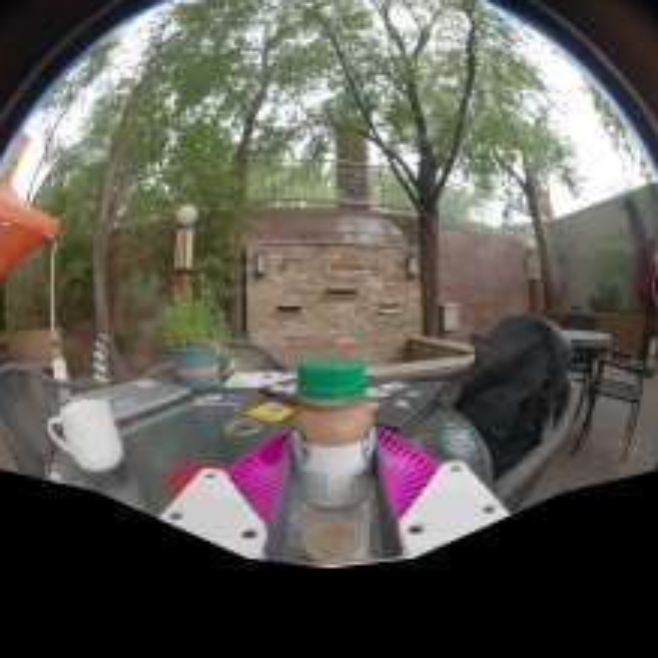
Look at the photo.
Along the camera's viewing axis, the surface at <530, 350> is 0.475m out.
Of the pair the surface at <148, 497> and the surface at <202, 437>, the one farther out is the surface at <202, 437>.
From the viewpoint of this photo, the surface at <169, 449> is 0.310m away.
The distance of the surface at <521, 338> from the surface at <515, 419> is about 0.206m.
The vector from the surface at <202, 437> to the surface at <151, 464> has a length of 0.115m.
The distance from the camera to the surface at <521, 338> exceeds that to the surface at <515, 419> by 0.093m.
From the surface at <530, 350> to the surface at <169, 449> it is 0.737m.
